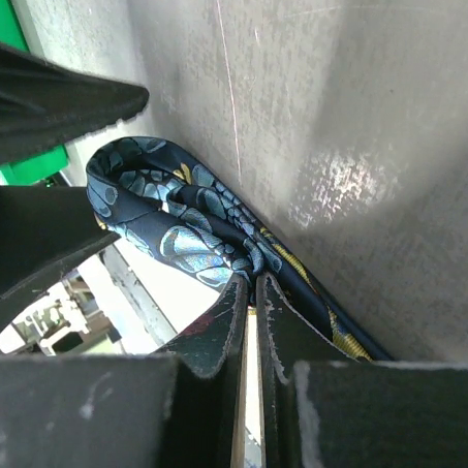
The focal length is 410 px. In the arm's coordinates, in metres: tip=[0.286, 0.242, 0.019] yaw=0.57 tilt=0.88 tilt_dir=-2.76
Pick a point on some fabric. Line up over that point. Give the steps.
Fabric: at (153, 193)
Going straight down, the gripper lands at: (269, 268)
Gap right in the image: about -0.044 m
Gap up in the image: about 0.020 m
Image right, in the arm's axes = (cos(yaw), sin(yaw)) = (cos(0.57), sin(0.57)) = (0.842, 0.540)
Image up, in the arm's axes = (-sin(yaw), cos(yaw)) = (-0.540, 0.842)
Move = gap right * image right + gap up * image up = -0.044 * (0.842, 0.540) + 0.020 * (-0.540, 0.842) = (-0.048, -0.007) m
Target = tip + move = (0.286, 0.242) + (-0.048, -0.007) = (0.238, 0.235) m
Distance to move = sqrt((-0.048)^2 + (-0.007)^2) = 0.049 m
Lined up before moving (within 0.02 m)? 0.049 >= 0.02, so no
